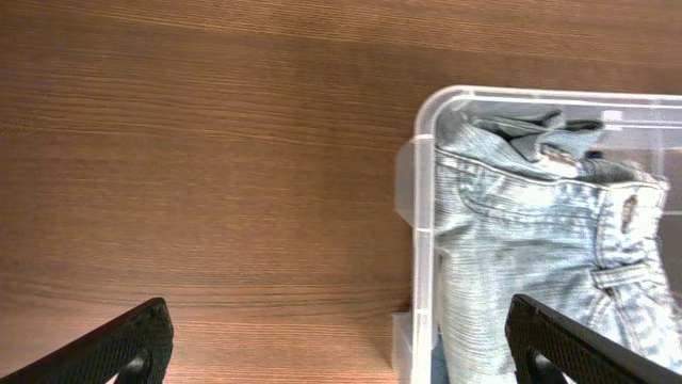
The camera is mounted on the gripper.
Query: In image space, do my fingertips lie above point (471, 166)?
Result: No.
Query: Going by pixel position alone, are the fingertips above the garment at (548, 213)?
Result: No.
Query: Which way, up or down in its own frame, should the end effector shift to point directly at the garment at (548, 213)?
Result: Down.
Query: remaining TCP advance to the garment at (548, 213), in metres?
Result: 0.156 metres.
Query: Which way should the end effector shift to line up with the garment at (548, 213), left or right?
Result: Right.
